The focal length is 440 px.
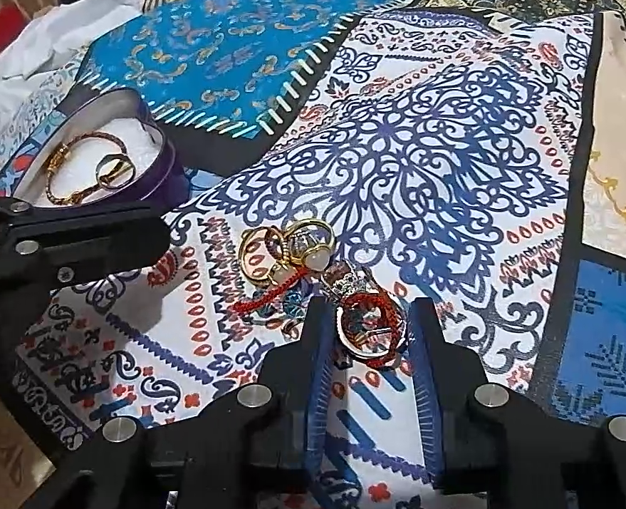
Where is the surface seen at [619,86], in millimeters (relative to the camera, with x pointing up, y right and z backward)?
(84, 157, -175)

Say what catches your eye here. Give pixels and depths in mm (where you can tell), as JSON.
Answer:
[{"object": "red beaded ring", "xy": [368, 321]}, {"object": "purple heart-shaped tin", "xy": [165, 168], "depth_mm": 201}]

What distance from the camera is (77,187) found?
21.4 centimetres

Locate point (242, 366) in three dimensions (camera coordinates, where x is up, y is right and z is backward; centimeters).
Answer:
(-3.3, -2.1, -12.8)

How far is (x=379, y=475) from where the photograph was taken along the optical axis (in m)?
0.099

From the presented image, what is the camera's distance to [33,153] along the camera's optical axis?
0.892ft

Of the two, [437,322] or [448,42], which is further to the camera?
[448,42]

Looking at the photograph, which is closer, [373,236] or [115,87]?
[373,236]

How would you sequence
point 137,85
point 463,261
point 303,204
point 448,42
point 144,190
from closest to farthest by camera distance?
point 463,261 → point 303,204 → point 144,190 → point 448,42 → point 137,85

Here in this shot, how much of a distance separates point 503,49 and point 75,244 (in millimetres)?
197

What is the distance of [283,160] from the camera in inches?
6.58

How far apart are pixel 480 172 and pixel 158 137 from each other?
16.2 cm

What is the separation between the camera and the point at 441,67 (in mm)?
205

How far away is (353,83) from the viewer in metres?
0.251

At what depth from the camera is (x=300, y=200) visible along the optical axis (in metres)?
0.156

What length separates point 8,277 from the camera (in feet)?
0.313

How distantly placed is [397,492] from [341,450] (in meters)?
0.018

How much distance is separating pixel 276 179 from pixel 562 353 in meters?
0.115
